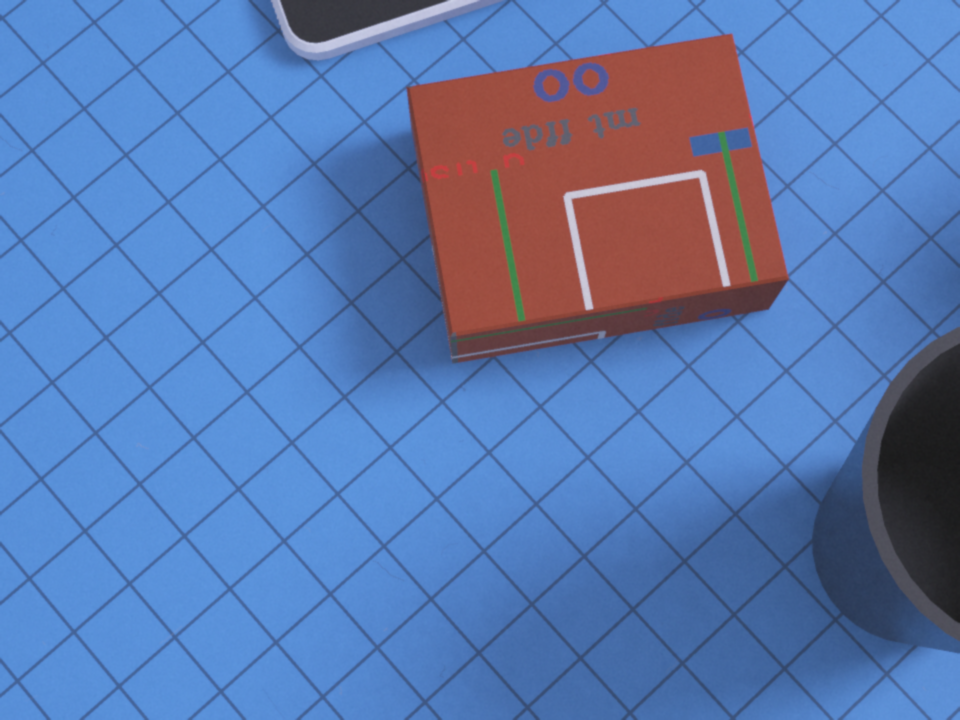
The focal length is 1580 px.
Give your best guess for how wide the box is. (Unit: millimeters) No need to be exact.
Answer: 86 mm
